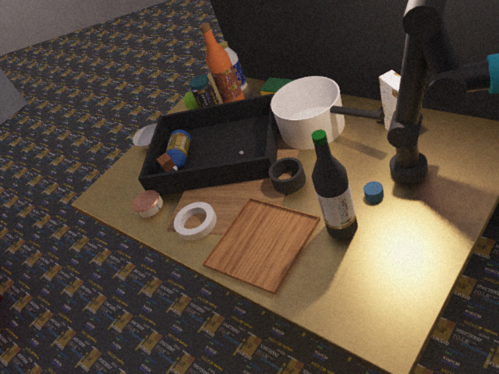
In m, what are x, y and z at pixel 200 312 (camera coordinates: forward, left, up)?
(1.846, 0.188, -0.487)

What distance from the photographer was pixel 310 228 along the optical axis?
3.883 feet

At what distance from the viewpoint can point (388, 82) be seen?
3.967 feet

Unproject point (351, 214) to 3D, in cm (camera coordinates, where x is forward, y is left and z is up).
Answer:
(109.3, -23.3, -6.3)

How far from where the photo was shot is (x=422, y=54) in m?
0.94

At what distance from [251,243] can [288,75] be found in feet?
2.78

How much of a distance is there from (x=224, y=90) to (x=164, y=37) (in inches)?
91.06

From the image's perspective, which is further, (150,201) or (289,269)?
(150,201)

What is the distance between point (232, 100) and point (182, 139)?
238 mm

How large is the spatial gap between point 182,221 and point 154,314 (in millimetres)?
744

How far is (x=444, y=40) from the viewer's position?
0.90 m

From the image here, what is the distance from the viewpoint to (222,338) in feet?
5.71

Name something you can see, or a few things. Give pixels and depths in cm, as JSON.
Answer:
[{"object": "pot", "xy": [310, 104], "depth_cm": 150.5}, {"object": "bottle", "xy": [178, 148], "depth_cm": 147.5}]

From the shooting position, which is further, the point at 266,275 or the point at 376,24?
the point at 376,24

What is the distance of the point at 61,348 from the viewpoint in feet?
6.31

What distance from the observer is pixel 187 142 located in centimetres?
151.8

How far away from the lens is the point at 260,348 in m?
1.67

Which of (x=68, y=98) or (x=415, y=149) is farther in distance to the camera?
(x=68, y=98)
